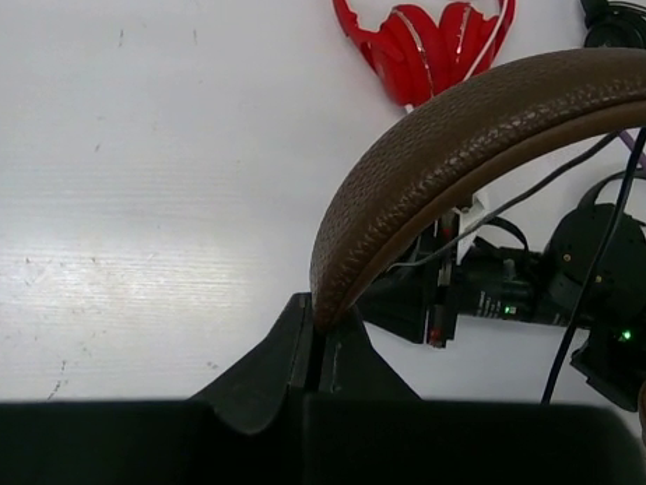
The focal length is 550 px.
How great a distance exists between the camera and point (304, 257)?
1.613 ft

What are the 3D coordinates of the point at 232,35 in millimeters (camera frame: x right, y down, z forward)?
(-83, -192, 513)

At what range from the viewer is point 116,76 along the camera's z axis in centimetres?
49.2

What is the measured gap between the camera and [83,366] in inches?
17.81

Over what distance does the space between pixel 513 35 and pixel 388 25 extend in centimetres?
16.5

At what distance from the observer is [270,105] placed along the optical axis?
50.8 cm

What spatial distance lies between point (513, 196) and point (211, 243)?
11.47 inches

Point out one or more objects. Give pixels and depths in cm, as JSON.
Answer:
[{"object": "headphones", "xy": [488, 118], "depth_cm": 10.1}, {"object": "table", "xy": [111, 187], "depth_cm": 47.7}]

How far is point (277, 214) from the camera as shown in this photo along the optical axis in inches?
19.46

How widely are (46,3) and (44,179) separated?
0.159m

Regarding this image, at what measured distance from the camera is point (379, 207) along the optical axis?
105 millimetres

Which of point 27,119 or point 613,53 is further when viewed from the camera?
point 27,119

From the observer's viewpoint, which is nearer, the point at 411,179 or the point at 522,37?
the point at 411,179

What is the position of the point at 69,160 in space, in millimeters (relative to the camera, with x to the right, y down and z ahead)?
(-215, -70, 475)

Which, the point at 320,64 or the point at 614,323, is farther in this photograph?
the point at 320,64

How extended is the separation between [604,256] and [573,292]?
3.3 centimetres

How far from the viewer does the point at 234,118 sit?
50.2cm

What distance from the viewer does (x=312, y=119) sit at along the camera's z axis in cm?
51.2
